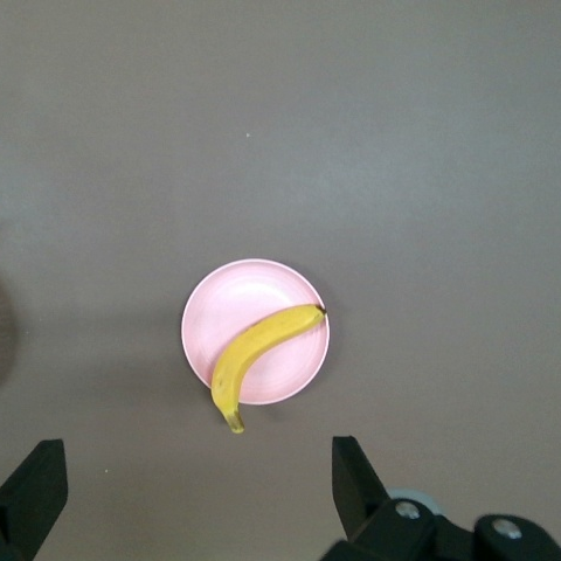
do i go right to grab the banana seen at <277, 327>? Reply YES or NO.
YES
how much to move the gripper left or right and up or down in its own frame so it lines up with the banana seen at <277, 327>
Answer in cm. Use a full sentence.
Aligning the claw with the banana seen at <277, 327> in the end effector's frame takes 7.7 cm right and 4.9 cm down.
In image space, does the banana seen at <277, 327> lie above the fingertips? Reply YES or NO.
YES.
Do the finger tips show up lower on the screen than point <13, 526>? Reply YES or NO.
NO.
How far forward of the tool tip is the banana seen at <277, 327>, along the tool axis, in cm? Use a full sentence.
In the gripper's forward direction, the gap from the tips to the banana seen at <277, 327> measures 42.4 cm.
